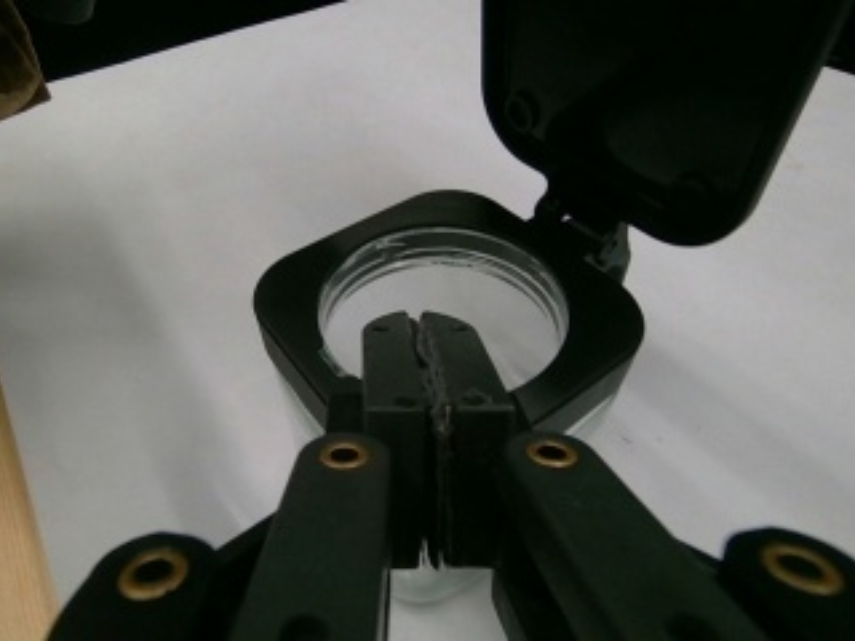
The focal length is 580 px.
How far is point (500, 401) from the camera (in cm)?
7.7
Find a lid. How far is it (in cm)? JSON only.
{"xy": [647, 92], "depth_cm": 12.2}
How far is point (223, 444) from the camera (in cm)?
20.7
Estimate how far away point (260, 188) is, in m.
0.313
